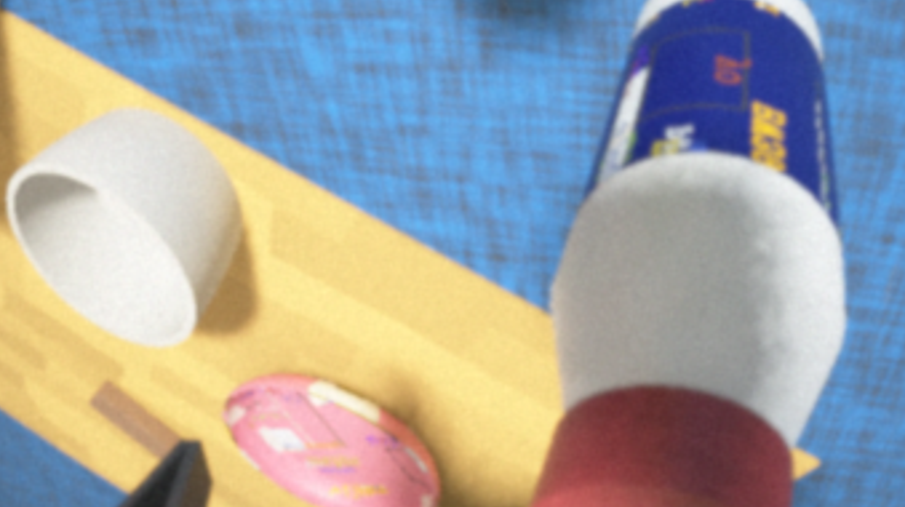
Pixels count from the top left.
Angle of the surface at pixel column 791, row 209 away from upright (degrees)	0°
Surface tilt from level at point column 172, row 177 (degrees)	83°
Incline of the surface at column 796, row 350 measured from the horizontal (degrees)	71°
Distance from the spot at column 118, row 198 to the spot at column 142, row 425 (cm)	20.7 centimetres
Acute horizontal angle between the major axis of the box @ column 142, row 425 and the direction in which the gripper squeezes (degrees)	38°
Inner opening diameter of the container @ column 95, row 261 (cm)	6.9 centimetres
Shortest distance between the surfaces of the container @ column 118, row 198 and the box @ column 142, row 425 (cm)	12.7 centimetres
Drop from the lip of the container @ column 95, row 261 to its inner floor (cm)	3.4 centimetres
